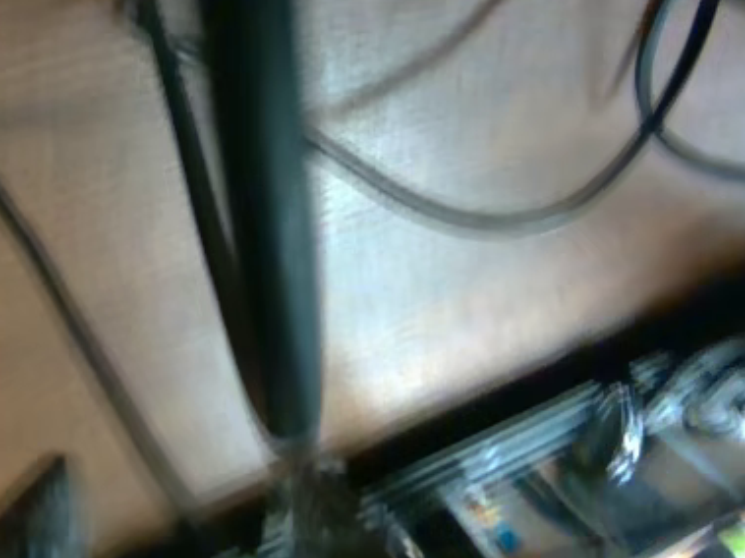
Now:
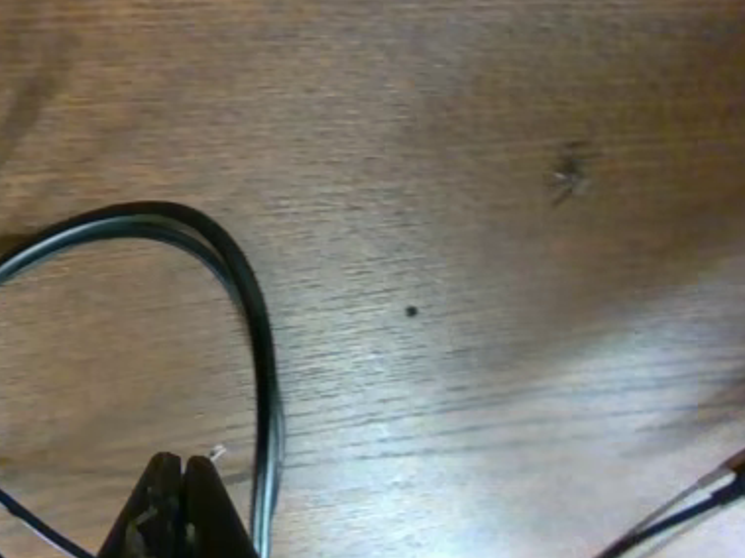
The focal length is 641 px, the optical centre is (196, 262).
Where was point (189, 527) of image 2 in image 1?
on the gripper
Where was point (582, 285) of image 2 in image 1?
out of view
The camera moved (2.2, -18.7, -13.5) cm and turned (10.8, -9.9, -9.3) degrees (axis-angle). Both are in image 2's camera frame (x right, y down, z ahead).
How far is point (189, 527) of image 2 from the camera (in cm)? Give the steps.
In image 1: it moves with the camera, so can't triangulate
Depth by eye ≈ 7.1 cm
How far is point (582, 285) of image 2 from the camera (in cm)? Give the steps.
In image 1: out of view, so can't triangulate
Depth by eye ≈ 17.4 cm
